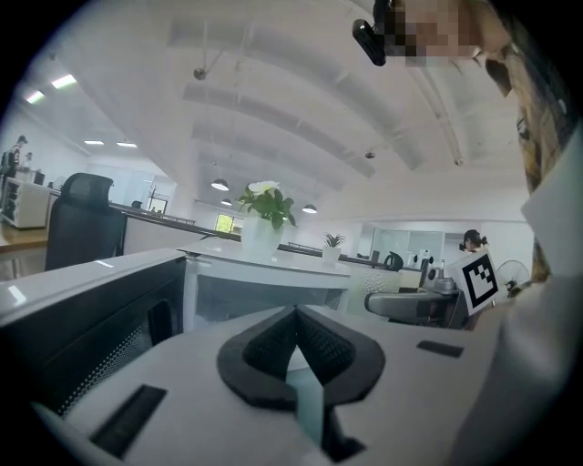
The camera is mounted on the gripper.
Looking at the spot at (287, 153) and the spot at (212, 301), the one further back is the spot at (287, 153).
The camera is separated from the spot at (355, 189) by 4.27 metres.
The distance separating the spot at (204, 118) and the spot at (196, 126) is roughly 0.43 metres.
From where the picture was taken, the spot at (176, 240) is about 0.55 metres away.
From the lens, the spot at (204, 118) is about 2.51 metres away.
